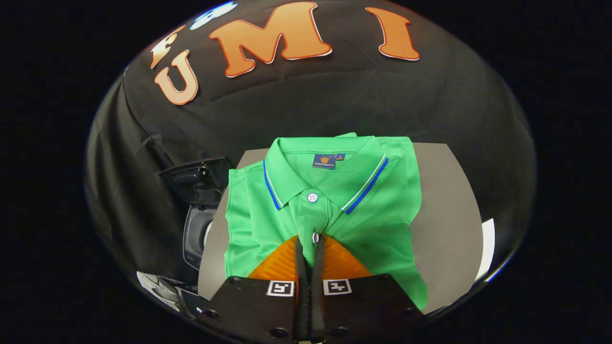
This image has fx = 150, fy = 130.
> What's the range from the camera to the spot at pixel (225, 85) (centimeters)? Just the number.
40.9
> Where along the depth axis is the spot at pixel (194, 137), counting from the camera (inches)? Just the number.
25.8
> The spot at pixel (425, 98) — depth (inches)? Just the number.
14.8
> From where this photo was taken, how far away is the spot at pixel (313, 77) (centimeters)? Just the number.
39.7
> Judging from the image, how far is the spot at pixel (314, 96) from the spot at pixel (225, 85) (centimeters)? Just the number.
34.0
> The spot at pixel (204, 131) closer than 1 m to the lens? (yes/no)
yes
